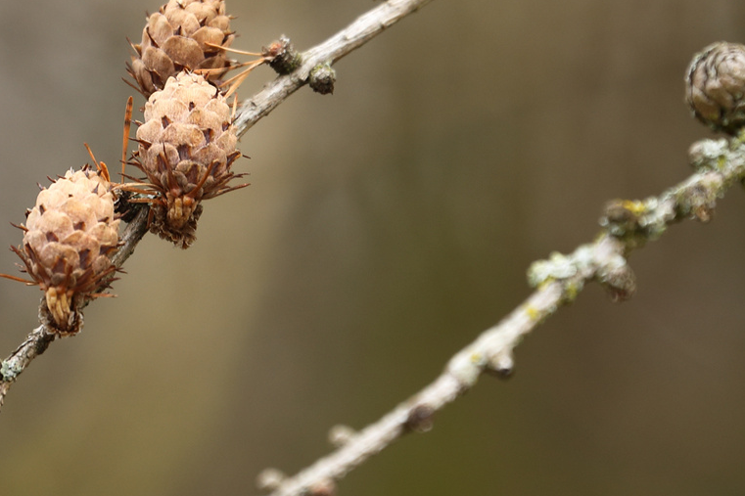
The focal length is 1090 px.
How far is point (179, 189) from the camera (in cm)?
14.8
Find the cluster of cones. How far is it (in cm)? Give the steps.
Pixel: (153, 152)
Edges: (44, 320), (227, 13)
Size in pixels = √((227 - 44)² + (320 - 13)²) = 357 px
True size ≈ 4.8 cm
Depth = focal length × true size / size in pixels = 1090 × 4.8 / 357 = 14.7 cm
